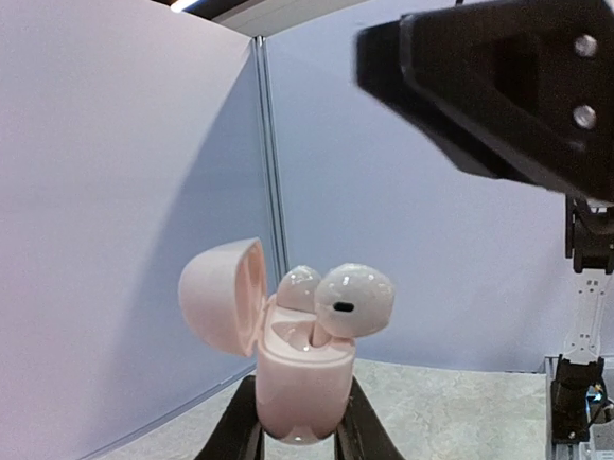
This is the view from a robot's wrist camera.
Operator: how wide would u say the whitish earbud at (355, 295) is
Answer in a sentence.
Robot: My estimate is 1.8 cm.
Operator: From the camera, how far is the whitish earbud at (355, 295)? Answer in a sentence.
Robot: The depth is 7.8 cm.
